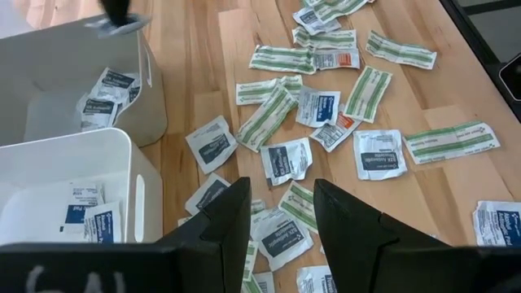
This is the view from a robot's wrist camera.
Tell me if the fingertips are on the left or right side of the white bin at x=94, y=155 as seen in the image.
Right
Which is it in the photo: is the white bin at x=94, y=155 to the left or to the right of the green strip at x=461, y=145?
Left
